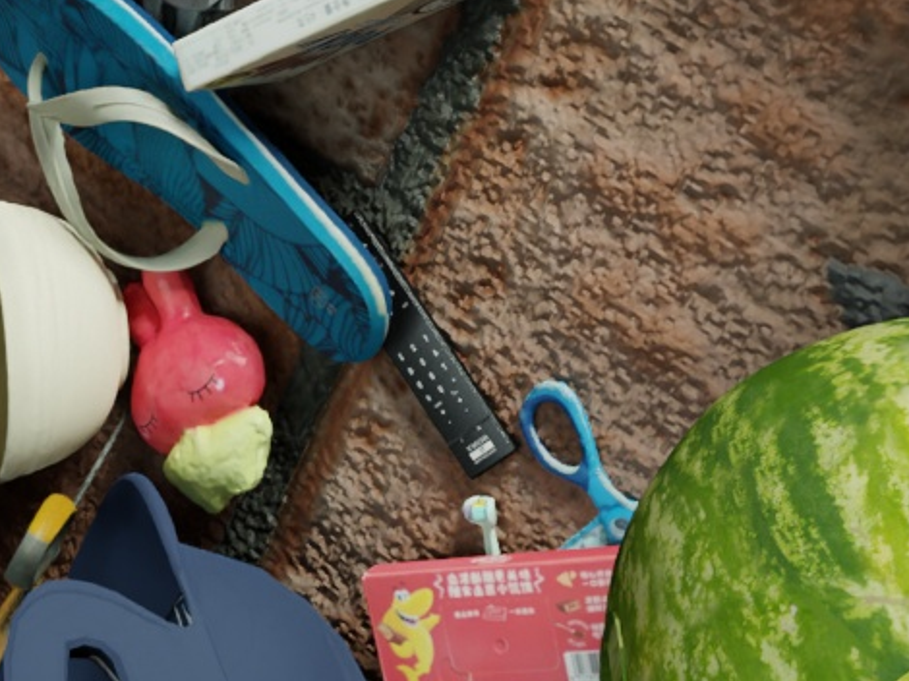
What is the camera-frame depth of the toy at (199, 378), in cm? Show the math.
Edges: (177, 271), (216, 513)
True size across the view ~ 12.7 cm
Apparent size = sqrt((216 - 177)**2 + (513 - 271)**2) = 245 px
Focal length ~ 1770 px
Distance from the camera = focal length * true size / apparent size = 1770 * 12.7 / 245 = 91.8 cm
